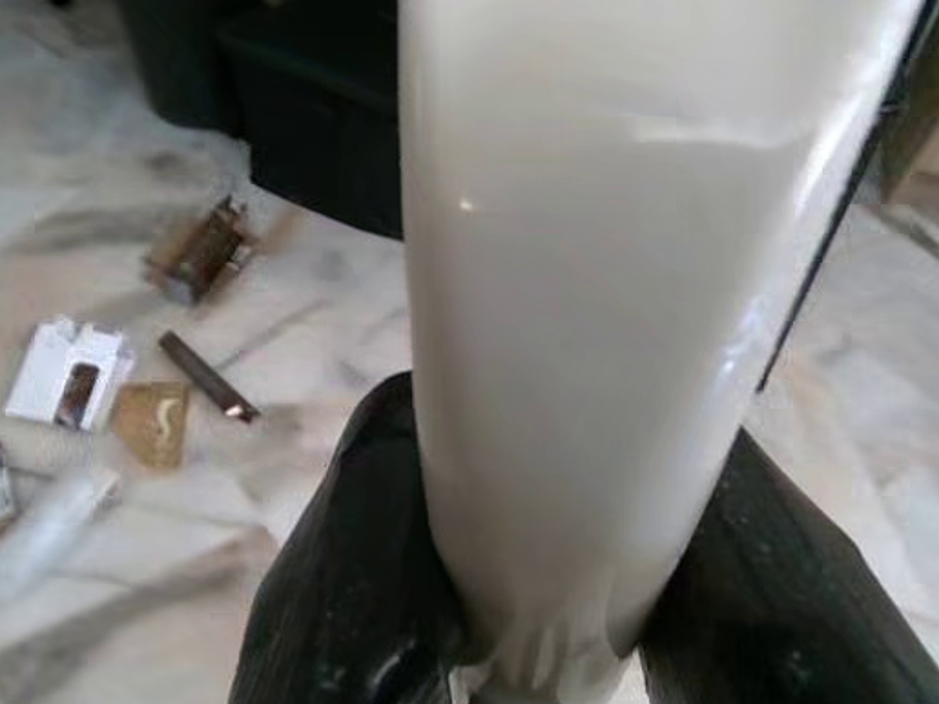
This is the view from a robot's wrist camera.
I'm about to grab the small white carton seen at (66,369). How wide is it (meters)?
0.127 meters

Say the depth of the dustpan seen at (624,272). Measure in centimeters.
6.4 centimeters

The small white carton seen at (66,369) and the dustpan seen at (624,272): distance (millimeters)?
1001 millimeters

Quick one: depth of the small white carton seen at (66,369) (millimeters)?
932 millimeters

